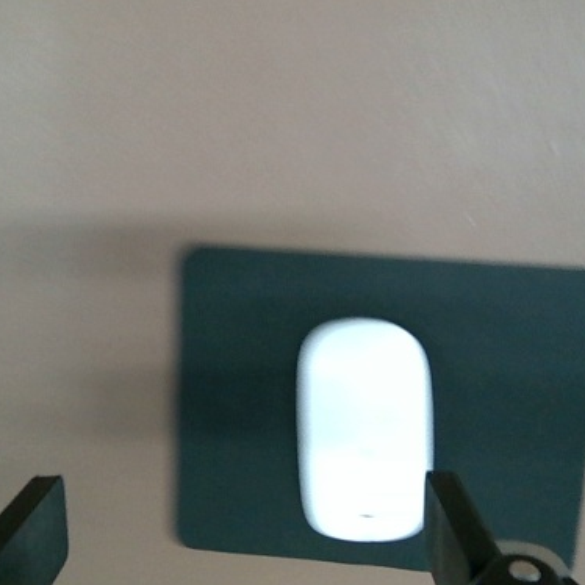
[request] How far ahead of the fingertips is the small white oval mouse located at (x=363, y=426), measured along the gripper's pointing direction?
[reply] Around 11.1 centimetres
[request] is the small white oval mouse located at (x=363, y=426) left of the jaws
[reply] No
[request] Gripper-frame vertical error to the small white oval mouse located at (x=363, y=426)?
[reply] 2.6 centimetres down
